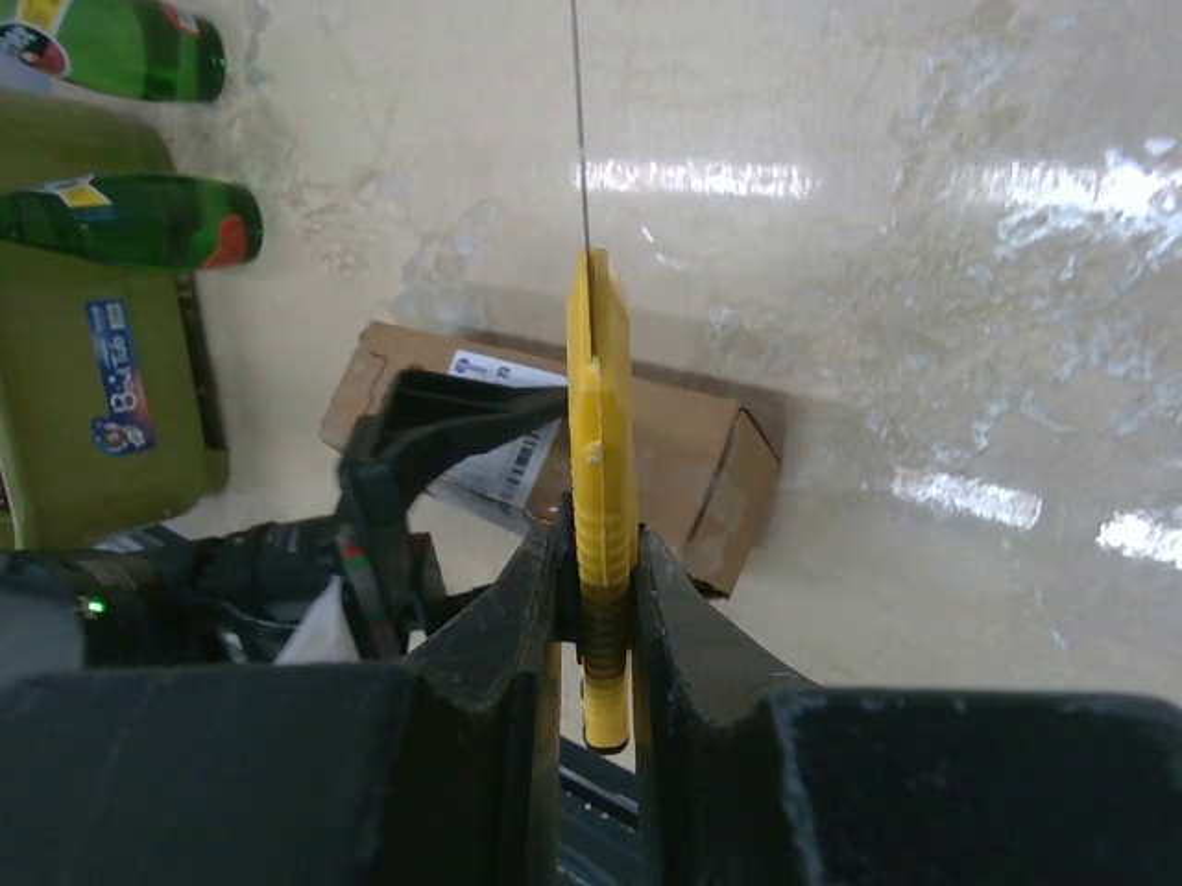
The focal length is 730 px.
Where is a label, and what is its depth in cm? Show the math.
Location: (124, 432)
Edges: (99, 302), (127, 454)
Apparent span = √((127 − 99)² + (454 − 302)²) = 155 px
True span ≈ 11.8 cm
Depth = focal length × true span ÷ apparent span = 730 × 11.8 ÷ 155 = 55.6 cm
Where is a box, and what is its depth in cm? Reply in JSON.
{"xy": [708, 469], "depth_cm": 29.3}
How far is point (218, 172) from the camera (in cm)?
56.5
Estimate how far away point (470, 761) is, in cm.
4.9
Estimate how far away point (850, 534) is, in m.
0.339
